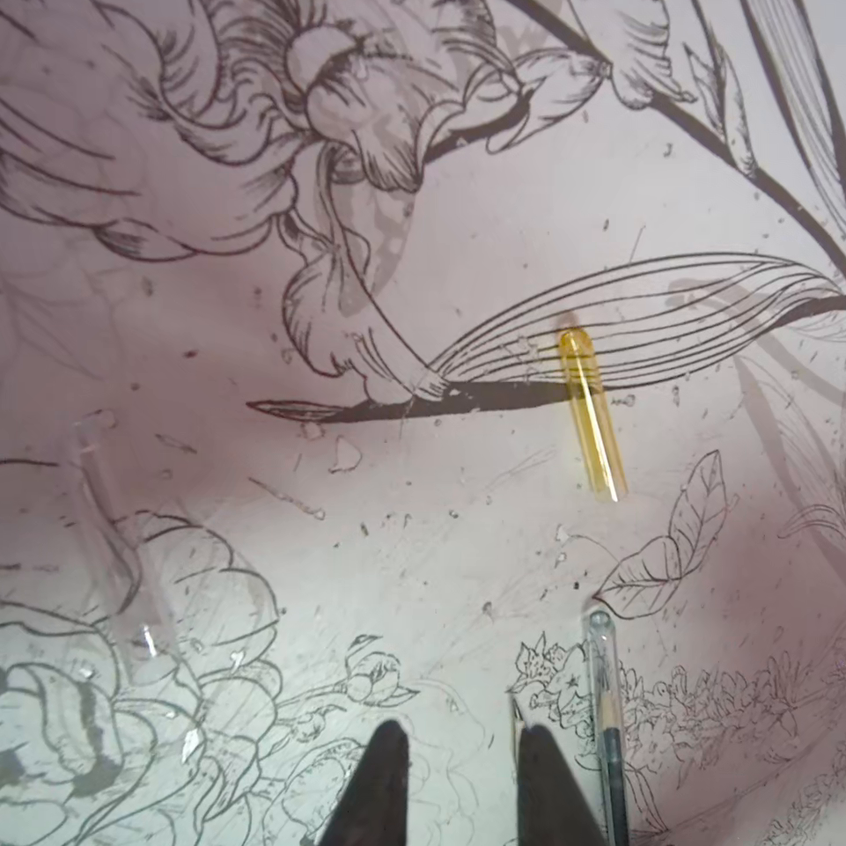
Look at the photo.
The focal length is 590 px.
Input: How far is the yellow cover at [591, 411] beyond where the jaws currently end, along the gripper axis?
A. 13.2 inches
B. 6.9 inches
C. 3.6 inches
Output: C
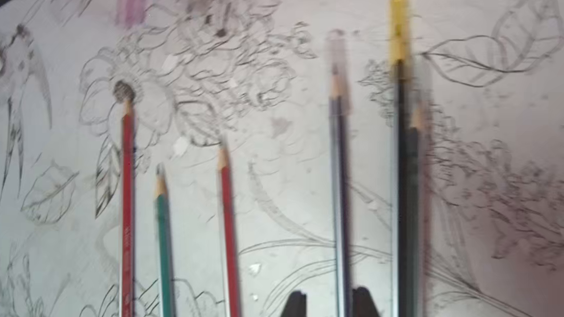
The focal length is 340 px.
Input: How far is the yellow-capped pencil at [400, 132] beyond where the jaws currently end, along the gripper axis?
A. 8.1 inches
B. 3.7 inches
C. 1.7 inches
D. 17.5 inches
Output: B
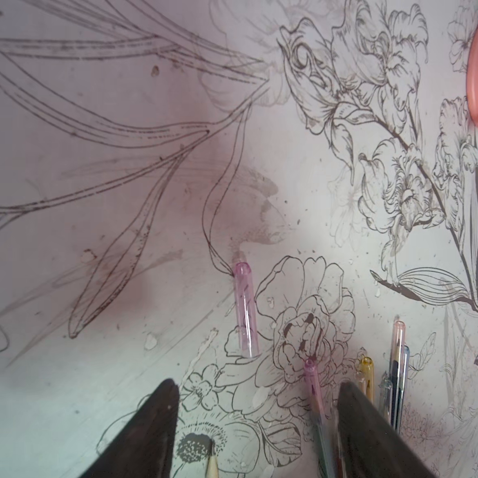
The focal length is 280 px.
Input: How far is the loose pink cap at [246, 305] beyond where the jaws currently end, along the gripper axis?
A. 2.2 inches
B. 4.3 inches
C. 16.6 inches
D. 8.4 inches
Output: A
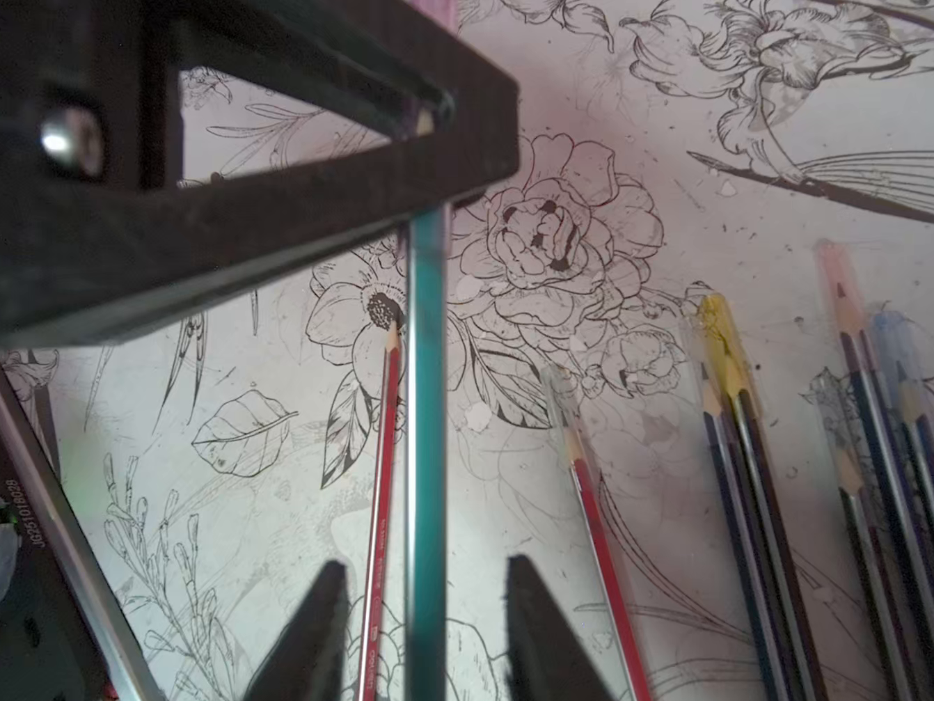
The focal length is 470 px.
Input: How far is the bare red pencil at [382, 489] beyond where the jaws currently end, along the gripper axis?
A. 6.2 inches
B. 3.5 inches
Output: B
